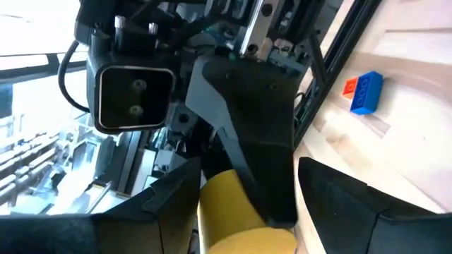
Query: Determine how far the end effector tips are from the orange block located at [350, 83]. In cm, please. Round it.
Result: 37
Query: how far ahead of the gripper tips is the blue block located at [368, 91] along its axis
In cm, please. Round it.
Result: 26
Query: Is the blue block located at [368, 91] left or right of the gripper, and by how much in cm? Round it. Count right as positive.
Result: 21
